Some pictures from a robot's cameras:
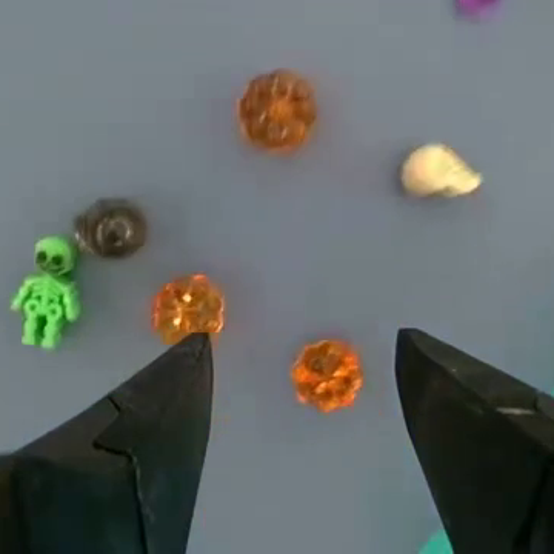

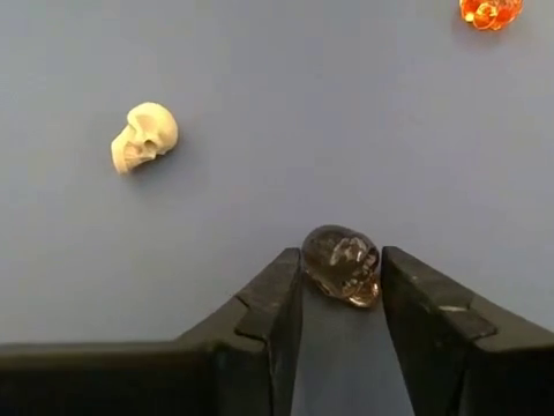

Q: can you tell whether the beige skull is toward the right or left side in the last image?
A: Left
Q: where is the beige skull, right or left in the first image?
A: Right
